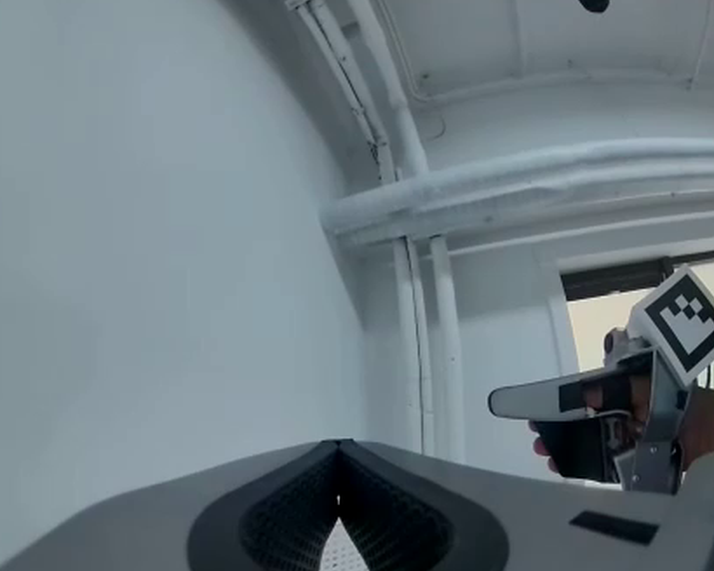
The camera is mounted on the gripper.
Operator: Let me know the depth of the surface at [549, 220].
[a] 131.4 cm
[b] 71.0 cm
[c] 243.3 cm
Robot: [a] 131.4 cm
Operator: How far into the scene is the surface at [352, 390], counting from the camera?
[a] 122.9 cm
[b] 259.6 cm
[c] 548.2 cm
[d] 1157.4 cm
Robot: [a] 122.9 cm
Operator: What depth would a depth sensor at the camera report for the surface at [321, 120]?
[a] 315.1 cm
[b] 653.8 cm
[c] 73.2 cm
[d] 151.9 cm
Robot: [d] 151.9 cm
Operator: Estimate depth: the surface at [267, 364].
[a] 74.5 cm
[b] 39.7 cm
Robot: [a] 74.5 cm
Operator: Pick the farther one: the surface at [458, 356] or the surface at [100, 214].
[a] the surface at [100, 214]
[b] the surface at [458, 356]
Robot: [b] the surface at [458, 356]
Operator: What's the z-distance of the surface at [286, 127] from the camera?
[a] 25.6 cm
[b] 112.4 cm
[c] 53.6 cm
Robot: [b] 112.4 cm
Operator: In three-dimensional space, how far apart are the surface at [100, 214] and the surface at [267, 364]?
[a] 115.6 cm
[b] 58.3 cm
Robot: [b] 58.3 cm
